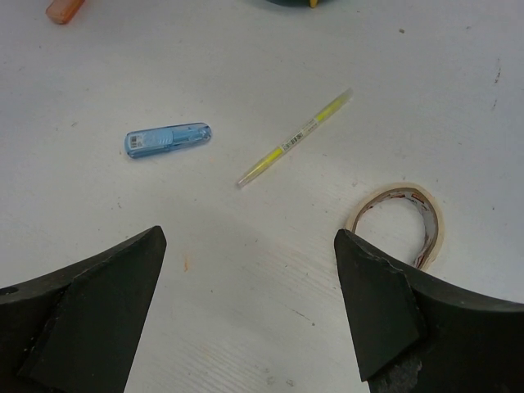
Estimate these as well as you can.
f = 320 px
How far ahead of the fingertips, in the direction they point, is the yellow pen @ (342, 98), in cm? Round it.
21 cm forward.
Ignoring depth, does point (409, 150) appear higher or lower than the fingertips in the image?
Point (409, 150) is higher in the image.
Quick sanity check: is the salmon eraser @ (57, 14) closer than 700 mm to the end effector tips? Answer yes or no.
Yes
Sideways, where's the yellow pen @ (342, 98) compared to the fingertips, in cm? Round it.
Maybe 9 cm right.
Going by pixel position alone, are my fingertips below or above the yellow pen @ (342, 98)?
In the photo, the fingertips are below the yellow pen @ (342, 98).
